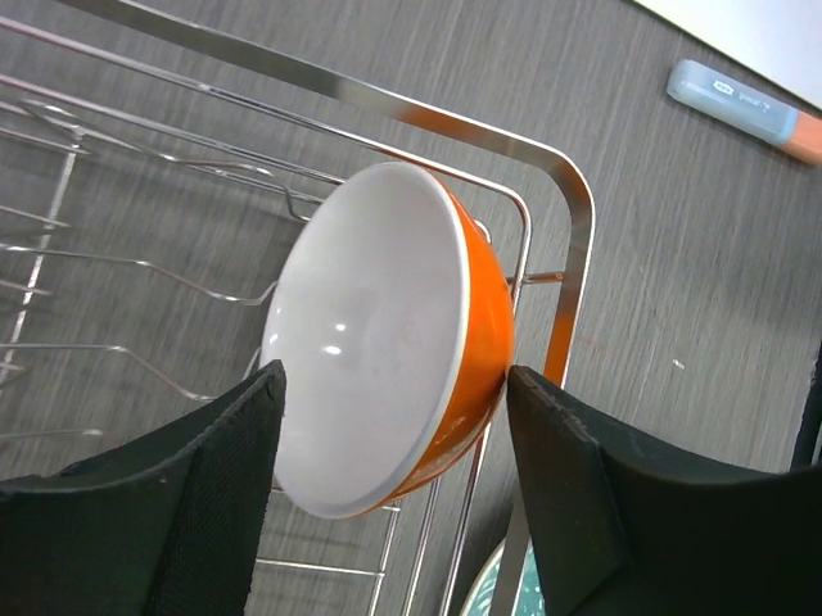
I'm aiming for the dish rack seen at (69, 121): left or right from here? left
What's the horizontal offset of the bowl seen at (389, 326) from the tool tip in this view (cm)? 0.4 left
How far ahead of the fingertips is the bowl seen at (389, 326), measured along the gripper's pointing direction (cm)? Just the number. 2.9
